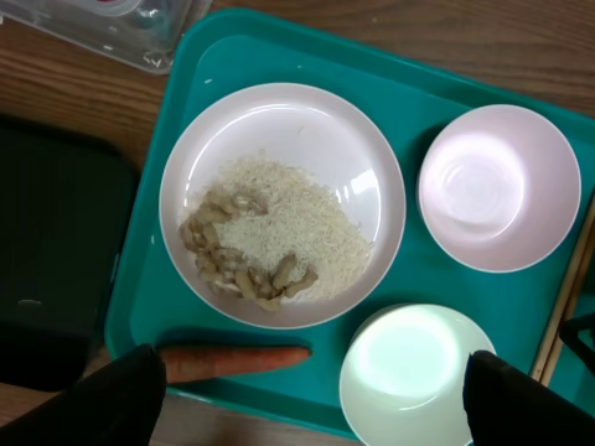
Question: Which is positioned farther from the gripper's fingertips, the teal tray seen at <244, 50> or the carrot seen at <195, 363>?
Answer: teal tray

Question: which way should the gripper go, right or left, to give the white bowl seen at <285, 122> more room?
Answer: right

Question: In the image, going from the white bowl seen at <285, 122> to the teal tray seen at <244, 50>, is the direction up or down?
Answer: up

